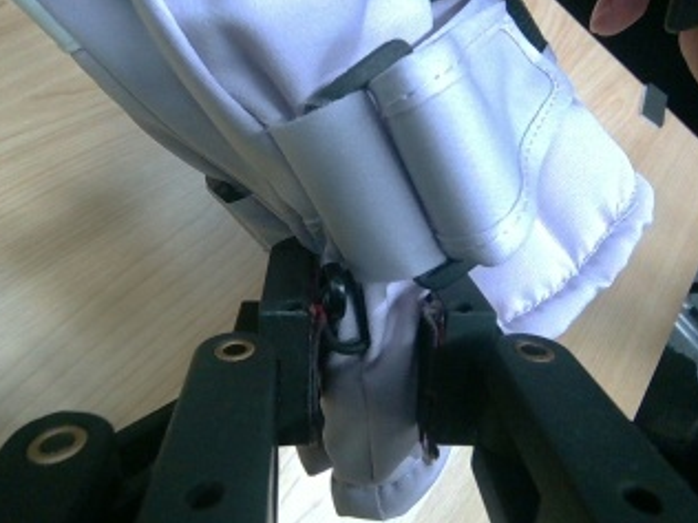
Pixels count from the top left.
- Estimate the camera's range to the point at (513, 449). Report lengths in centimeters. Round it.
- 7 cm
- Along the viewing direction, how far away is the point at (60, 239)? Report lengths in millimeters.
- 206 mm
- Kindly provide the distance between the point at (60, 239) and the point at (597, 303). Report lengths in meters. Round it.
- 0.31 m
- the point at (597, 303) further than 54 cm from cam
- no
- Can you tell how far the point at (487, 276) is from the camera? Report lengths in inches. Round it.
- 4 in
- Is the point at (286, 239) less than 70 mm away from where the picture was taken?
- no
